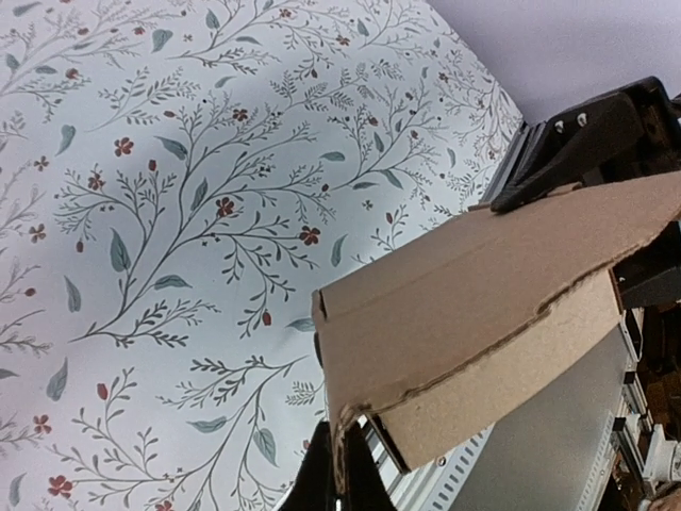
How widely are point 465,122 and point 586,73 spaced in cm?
30.5

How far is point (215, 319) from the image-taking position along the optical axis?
24.8 cm

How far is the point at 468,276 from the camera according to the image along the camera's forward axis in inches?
4.03

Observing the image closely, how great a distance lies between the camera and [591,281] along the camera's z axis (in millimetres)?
111

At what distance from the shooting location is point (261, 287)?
0.886 ft

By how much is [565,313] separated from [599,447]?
63.1 cm

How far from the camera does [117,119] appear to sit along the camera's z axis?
24.2cm

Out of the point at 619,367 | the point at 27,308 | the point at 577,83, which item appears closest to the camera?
the point at 27,308

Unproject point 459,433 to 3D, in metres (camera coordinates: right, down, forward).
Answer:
(0.041, 0.062, 0.108)

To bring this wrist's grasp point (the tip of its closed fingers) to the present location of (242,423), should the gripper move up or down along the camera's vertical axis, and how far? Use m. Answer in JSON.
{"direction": "down", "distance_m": 0.073}

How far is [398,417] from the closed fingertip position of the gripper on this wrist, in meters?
0.022

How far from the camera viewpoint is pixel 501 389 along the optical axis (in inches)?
4.22

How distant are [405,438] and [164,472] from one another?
196 mm

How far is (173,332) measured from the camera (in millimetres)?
231

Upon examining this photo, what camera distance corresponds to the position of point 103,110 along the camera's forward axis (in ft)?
0.778

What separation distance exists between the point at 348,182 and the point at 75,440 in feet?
1.015

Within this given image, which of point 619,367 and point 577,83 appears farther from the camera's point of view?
point 619,367

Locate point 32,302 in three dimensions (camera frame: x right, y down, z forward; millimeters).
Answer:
(-208, 36, 186)

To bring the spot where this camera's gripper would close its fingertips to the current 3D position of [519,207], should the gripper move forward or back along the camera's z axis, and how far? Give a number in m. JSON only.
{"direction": "forward", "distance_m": 0.050}

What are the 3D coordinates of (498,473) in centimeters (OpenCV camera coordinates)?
(18.8, 25.9, 34.0)

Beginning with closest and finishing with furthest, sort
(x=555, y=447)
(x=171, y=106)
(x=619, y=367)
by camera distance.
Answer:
(x=171, y=106) < (x=555, y=447) < (x=619, y=367)

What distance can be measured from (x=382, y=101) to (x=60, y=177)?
1.080 feet

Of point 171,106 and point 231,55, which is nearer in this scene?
point 171,106

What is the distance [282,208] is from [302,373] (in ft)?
0.437

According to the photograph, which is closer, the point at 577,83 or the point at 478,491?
the point at 478,491

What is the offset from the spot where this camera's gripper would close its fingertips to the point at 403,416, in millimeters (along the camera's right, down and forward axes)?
(21, 0, 12)

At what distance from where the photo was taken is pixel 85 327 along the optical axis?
20.2 centimetres
